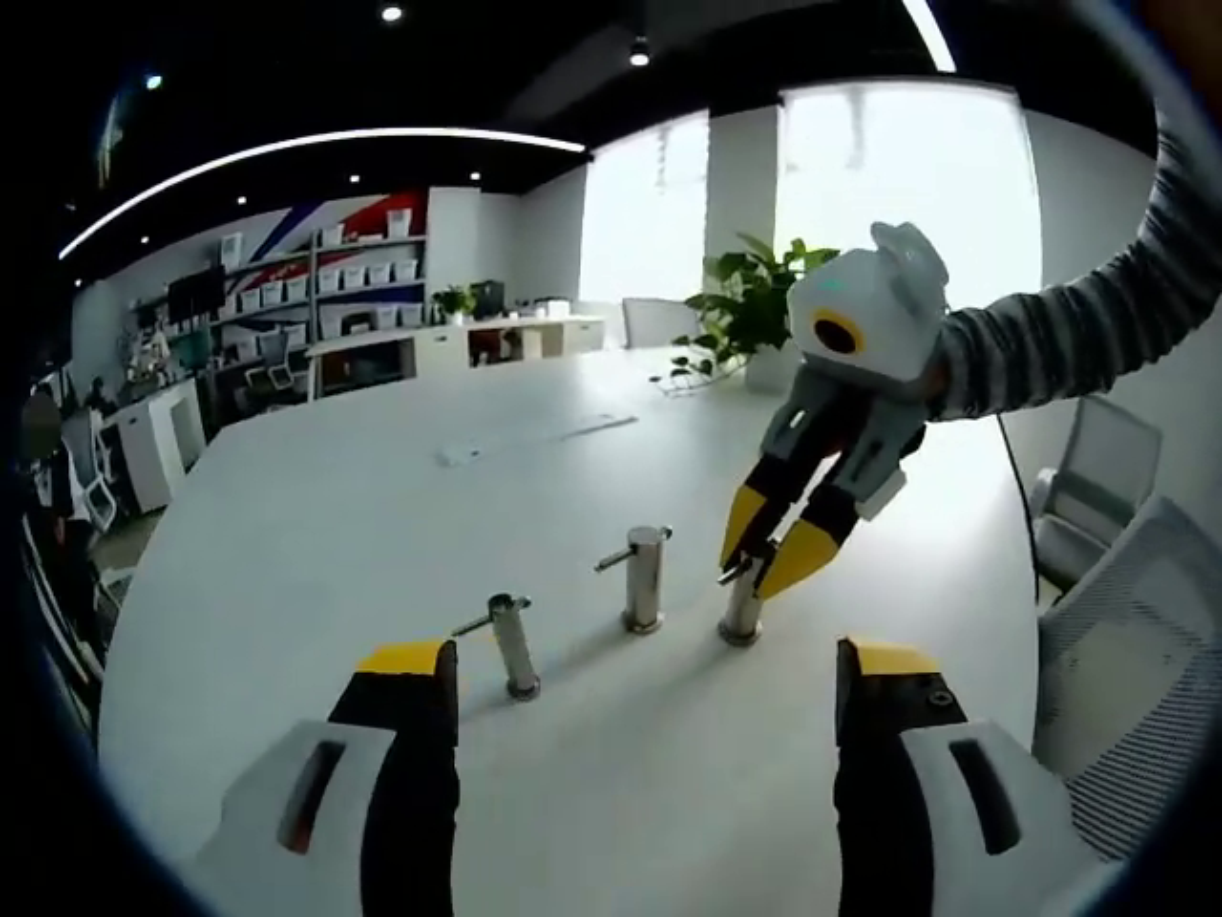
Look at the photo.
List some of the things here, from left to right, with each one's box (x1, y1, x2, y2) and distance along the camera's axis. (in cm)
- white storage bin: [317, 267, 340, 292]; 328.0 cm
- white storage bin: [369, 262, 391, 285]; 369.6 cm
- white storage bin: [374, 304, 399, 331]; 395.2 cm
- white storage bin: [388, 208, 412, 239]; 366.5 cm
- white storage bin: [393, 260, 418, 283]; 392.9 cm
- white cabinet: [414, 327, 470, 378]; 247.5 cm
- green potted plant: [432, 285, 475, 325]; 285.1 cm
- green potted plant: [670, 233, 840, 392]; 78.5 cm

